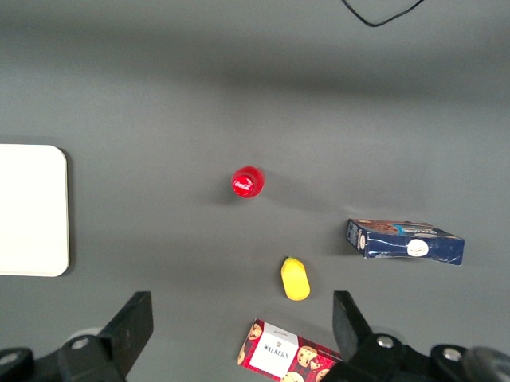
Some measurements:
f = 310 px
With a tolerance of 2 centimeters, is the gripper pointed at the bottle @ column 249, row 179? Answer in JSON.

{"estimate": false}

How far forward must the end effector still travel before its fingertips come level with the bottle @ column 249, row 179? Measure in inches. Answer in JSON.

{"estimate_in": 12.7}

